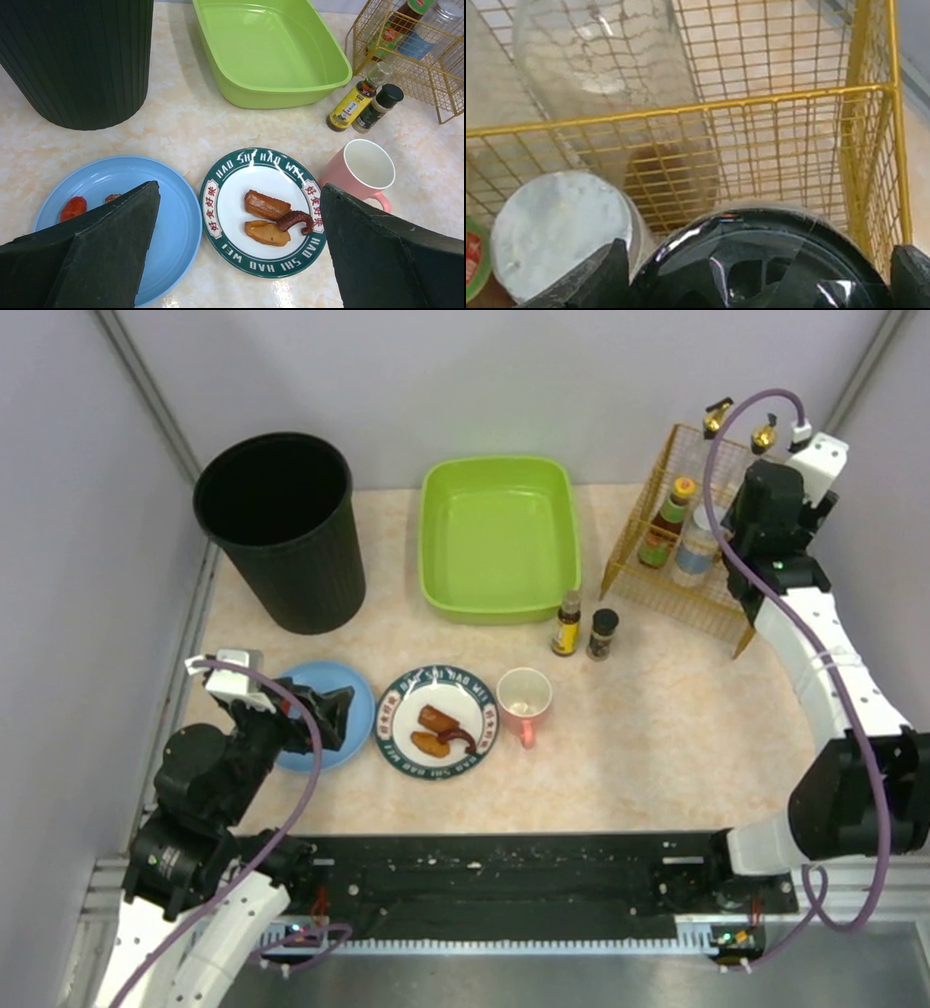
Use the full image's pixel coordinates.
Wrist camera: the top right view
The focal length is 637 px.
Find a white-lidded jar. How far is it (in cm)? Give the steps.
Position in the image: (563, 233)
Edge pixels: (491, 250), (636, 209)
Size in the image = sqrt((636 - 491)^2 + (250 - 209)^2) = 151 px
Real size ≈ 5.8 cm
Depth = focal length * real size / size in the image = 637 * 5.8 / 151 = 24.5 cm
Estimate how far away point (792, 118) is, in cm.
47.3
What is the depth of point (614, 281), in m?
0.128
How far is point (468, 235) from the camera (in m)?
0.252
